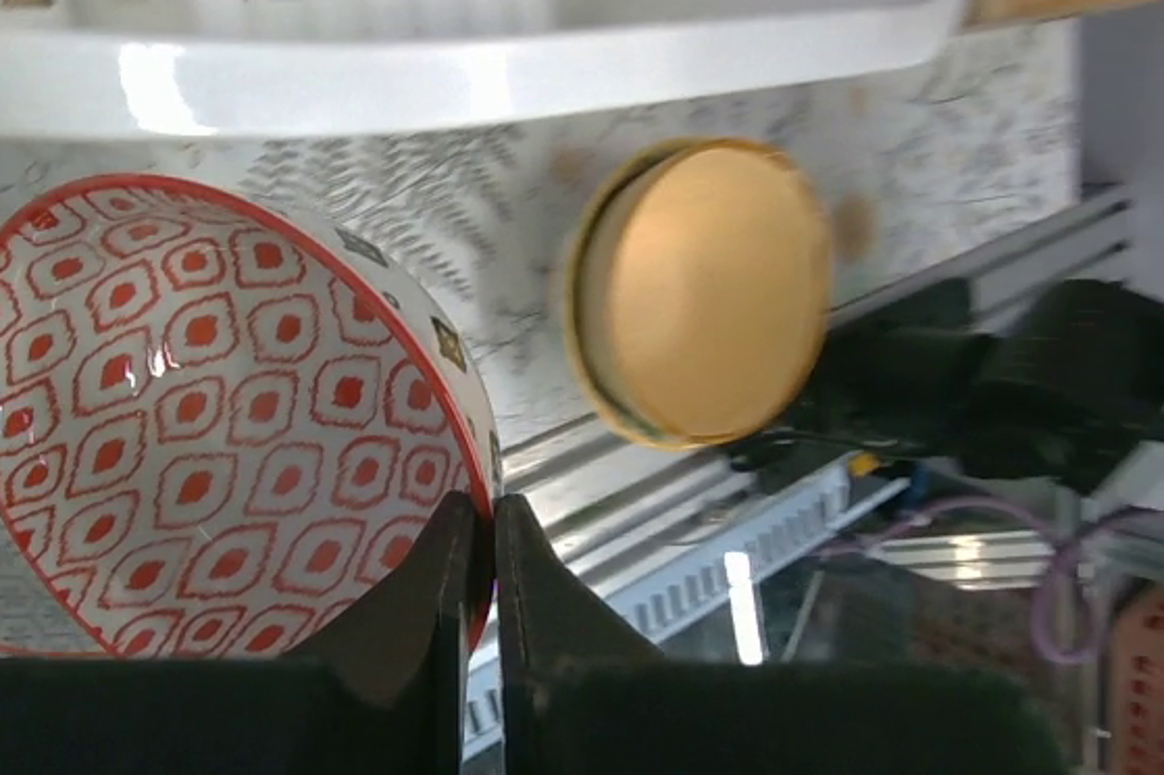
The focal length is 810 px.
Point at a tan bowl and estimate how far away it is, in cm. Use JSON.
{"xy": [698, 267], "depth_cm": 33.9}
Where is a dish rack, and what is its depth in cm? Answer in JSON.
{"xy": [532, 5], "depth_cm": 31.4}
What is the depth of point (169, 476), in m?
0.180
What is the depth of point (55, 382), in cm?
17.2
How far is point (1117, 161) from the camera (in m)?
0.598
